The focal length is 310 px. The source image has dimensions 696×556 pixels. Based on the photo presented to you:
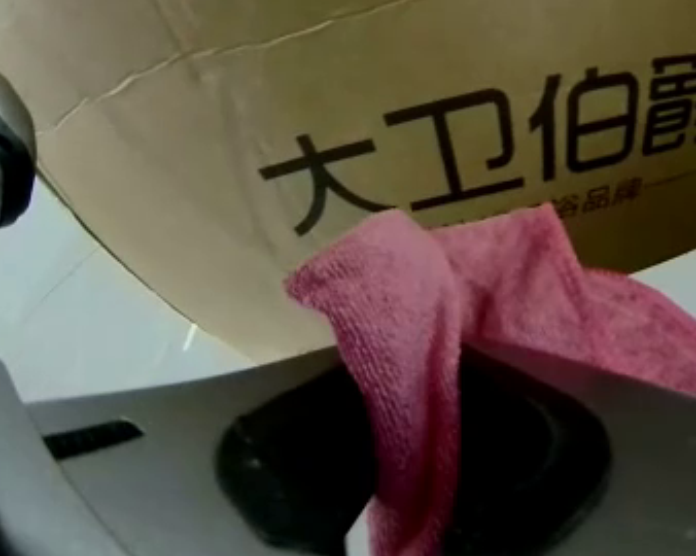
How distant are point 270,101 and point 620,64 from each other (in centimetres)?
20.8

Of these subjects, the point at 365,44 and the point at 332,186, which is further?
the point at 332,186

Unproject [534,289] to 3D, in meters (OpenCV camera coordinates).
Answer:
(0.064, 0.007, 0.099)

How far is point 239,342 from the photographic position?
424 millimetres

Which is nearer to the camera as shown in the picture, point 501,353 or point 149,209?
point 501,353

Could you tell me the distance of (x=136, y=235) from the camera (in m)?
0.28

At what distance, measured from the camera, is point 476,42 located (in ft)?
0.37

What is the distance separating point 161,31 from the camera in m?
0.13

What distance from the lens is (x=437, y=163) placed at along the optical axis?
176 millimetres

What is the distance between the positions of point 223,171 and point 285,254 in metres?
0.09

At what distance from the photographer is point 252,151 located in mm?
187

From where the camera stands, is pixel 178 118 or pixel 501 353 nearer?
pixel 501 353

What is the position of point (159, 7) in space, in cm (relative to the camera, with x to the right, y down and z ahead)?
(-11.0, -12.9, 11.7)

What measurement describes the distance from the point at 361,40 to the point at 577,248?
24.0 centimetres

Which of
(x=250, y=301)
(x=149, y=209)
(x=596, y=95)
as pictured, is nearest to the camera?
(x=596, y=95)

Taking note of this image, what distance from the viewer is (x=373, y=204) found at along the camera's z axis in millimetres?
209

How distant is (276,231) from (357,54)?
14.7cm

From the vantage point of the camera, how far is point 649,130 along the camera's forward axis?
129 mm

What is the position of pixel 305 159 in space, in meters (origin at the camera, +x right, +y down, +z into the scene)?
(-0.028, -0.072, 0.187)

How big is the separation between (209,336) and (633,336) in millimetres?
449

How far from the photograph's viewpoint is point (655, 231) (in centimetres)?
20.0

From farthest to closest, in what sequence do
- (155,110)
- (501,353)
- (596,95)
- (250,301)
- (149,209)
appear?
(250,301) > (149,209) > (155,110) > (596,95) > (501,353)

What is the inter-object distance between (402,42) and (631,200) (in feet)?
0.71
